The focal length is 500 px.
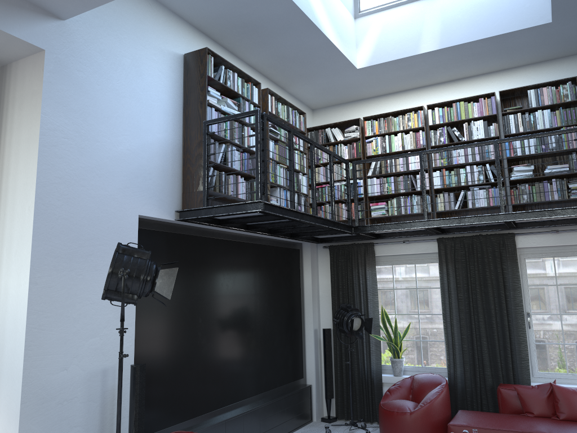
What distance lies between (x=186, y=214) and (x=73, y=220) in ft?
3.81

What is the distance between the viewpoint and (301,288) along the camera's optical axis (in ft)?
23.2

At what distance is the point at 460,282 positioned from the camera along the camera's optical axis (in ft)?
20.7

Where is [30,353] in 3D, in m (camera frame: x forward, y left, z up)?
(3.29, 1.70, -1.03)

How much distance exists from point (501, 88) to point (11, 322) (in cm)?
607

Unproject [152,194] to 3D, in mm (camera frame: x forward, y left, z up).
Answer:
(4475, 1215, 20)

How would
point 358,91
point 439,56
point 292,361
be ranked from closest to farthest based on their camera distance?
point 439,56 → point 292,361 → point 358,91

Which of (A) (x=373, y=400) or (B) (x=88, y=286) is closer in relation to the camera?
(B) (x=88, y=286)

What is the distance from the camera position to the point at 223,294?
5.44 m

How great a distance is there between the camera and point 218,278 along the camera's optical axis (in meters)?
5.39

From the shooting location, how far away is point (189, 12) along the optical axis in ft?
16.5

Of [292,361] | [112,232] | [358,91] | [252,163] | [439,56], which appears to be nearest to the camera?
[112,232]

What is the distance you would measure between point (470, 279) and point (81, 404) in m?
4.62

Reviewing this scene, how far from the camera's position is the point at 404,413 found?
5.57 metres

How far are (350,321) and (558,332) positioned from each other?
2.46m

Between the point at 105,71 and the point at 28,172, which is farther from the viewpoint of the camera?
the point at 105,71

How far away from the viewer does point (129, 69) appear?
14.4ft

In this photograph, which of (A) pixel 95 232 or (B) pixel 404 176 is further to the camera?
(B) pixel 404 176

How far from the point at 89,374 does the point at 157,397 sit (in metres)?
0.92

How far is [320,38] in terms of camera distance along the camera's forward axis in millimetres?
5614

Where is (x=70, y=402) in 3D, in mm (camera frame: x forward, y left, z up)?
(3517, 1534, -1449)

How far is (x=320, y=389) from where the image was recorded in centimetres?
701

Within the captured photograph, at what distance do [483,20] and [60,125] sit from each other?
4672 mm
